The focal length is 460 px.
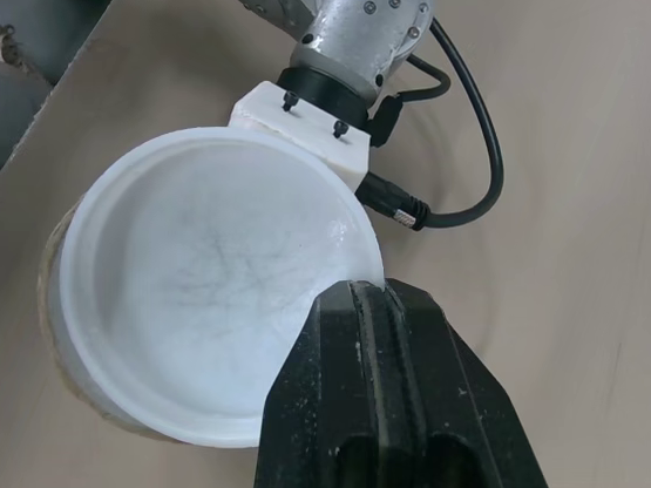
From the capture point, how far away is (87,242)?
0.087m

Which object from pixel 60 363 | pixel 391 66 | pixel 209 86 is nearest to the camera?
pixel 60 363

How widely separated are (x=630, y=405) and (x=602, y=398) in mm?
23

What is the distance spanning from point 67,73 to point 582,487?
1.283ft

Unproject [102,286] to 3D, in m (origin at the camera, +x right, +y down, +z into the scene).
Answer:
(-0.045, 0.009, 0.091)

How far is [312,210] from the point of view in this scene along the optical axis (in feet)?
0.351

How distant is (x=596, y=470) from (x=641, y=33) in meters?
0.340

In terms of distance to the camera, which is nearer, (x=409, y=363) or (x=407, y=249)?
(x=409, y=363)

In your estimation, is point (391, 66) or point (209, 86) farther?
point (209, 86)

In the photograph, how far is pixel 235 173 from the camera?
0.102m

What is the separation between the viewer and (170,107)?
0.263m

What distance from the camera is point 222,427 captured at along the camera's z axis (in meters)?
0.093

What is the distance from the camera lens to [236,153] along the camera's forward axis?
101 mm

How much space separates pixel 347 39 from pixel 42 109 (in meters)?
0.172

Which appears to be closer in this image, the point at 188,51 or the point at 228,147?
the point at 228,147

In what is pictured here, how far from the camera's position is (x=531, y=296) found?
292 mm

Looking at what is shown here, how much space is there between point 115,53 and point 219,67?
0.059m

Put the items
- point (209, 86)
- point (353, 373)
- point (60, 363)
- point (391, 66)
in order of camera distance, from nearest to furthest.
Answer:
1. point (353, 373)
2. point (60, 363)
3. point (391, 66)
4. point (209, 86)

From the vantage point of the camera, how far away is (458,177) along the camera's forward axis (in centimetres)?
29.6

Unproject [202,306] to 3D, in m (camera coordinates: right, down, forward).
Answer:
(-0.028, 0.014, 0.104)

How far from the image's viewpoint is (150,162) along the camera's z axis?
92 millimetres

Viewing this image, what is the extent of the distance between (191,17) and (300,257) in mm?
233

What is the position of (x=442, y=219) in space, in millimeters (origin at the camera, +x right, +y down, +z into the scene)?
(59, -12, 227)
